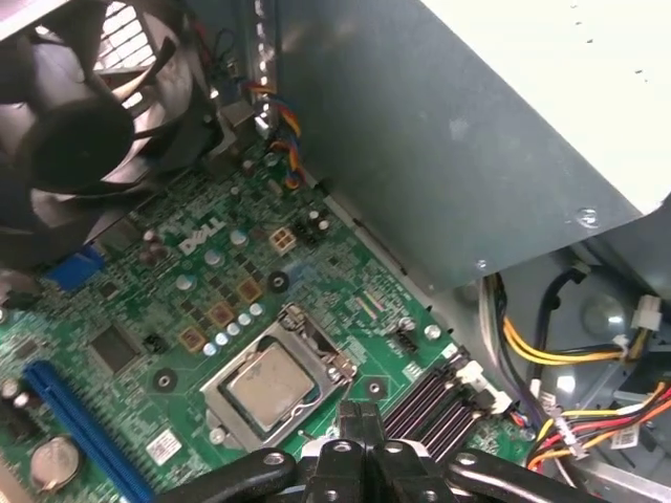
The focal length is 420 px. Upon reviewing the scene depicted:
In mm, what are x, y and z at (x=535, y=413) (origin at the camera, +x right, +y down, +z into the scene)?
(101, 79, 208)

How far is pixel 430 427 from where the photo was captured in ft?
0.690

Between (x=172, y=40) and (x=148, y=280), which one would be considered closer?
(x=172, y=40)

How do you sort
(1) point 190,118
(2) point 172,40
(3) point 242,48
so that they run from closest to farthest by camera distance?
(2) point 172,40, (1) point 190,118, (3) point 242,48

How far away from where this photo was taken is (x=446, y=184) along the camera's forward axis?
0.484ft

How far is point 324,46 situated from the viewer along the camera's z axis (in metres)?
0.147

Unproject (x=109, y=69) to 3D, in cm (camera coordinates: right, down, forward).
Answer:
(-8.1, -6.8, 14.8)

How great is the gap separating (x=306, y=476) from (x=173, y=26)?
0.129m

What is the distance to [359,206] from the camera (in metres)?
0.231

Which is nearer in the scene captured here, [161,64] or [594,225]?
[594,225]

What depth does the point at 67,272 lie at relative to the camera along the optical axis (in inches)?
7.87

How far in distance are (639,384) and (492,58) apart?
213 mm

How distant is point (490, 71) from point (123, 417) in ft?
0.697

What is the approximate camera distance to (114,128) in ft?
0.425

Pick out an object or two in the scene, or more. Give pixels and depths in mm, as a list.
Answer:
- fan (74,114): 116 mm
- socket (215,400): 203 mm
- green motherboard (199,289): 217 mm
- cpu (272,385): 205 mm

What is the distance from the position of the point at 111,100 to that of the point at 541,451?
226 mm

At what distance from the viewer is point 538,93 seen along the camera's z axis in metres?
0.098

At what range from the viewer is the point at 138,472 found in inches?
7.66
